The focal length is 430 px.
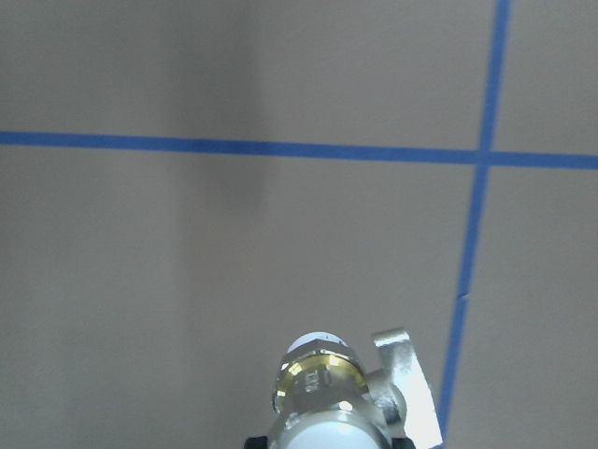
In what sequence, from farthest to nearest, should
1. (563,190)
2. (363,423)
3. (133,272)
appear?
(133,272), (563,190), (363,423)

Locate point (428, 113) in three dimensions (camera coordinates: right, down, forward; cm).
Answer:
(9.1, -7.9, 30.5)

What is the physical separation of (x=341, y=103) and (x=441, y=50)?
7.6 cm

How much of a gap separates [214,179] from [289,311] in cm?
11.8

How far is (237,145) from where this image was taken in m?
0.318

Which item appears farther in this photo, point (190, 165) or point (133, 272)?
point (133, 272)

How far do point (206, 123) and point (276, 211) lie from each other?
82 millimetres

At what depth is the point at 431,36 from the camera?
0.295 m

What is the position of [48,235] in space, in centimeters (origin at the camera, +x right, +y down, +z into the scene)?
(-19.8, 0.7, 34.3)

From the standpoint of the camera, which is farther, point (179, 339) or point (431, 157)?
point (179, 339)

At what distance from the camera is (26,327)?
14.23 inches

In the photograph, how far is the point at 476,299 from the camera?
13.02 inches

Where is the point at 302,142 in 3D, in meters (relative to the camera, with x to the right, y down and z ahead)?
(0.002, -0.061, 0.315)

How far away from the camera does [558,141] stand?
30.3 cm

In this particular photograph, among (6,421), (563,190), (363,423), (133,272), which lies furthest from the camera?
(6,421)

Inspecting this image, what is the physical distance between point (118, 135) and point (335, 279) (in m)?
0.196

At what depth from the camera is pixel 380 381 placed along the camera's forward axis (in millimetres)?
193

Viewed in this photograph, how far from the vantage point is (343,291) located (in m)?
0.337

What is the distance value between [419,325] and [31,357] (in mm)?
324

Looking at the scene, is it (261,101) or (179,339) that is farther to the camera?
(179,339)

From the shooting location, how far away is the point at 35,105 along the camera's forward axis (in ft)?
1.054

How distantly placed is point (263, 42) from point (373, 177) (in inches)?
4.82

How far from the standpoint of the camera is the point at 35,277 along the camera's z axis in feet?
1.151
